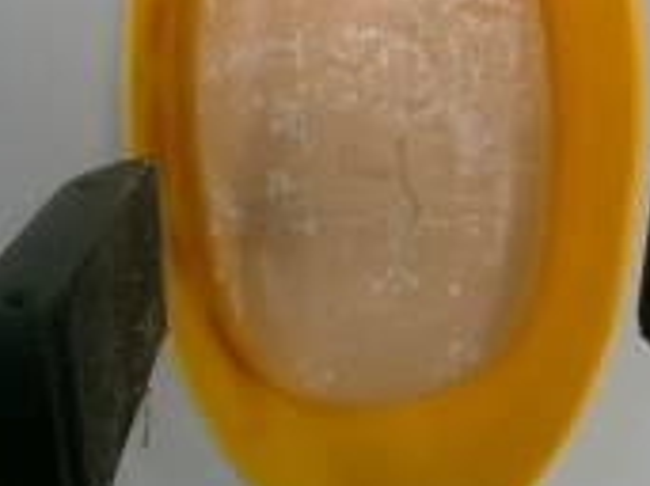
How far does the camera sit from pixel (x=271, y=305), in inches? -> 4.8 in
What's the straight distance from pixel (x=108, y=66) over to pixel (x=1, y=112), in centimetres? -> 2.3 cm
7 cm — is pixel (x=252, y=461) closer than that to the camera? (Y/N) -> N
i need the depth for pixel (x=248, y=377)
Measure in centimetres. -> 12.4 cm
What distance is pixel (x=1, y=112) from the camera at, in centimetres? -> 16.4 cm
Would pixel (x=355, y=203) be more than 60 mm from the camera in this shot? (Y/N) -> Y
